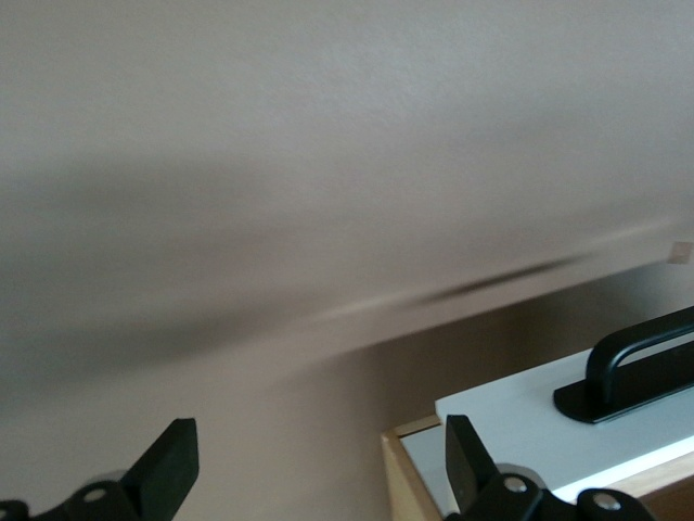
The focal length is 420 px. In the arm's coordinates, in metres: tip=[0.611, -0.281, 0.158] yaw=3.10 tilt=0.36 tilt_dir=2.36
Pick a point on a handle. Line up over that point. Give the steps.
Handle: pixel (634, 364)
Where the gripper would land: (277, 281)
Offset right in the picture ≈ 0.192 m
Offset up in the picture ≈ -0.025 m
Picture right, in the arm's axes = (cos(yaw), sin(yaw)) = (cos(3.10), sin(3.10)) = (-0.999, 0.042)
Picture up, in the arm's axes = (-sin(yaw), cos(yaw)) = (-0.042, -0.999)
Move = offset right * picture right + offset up * picture up = 0.192 * (-0.999, 0.042) + (-0.025) * (-0.042, -0.999) = (-0.191, 0.033) m
Goal = tip + move = (0.611, -0.281) + (-0.191, 0.033) = (0.420, -0.248) m
Length of the move = sqrt((-0.191)^2 + 0.033^2) = 0.194 m
Already lined up (within 0.02 m)? 0.194 >= 0.02, so no
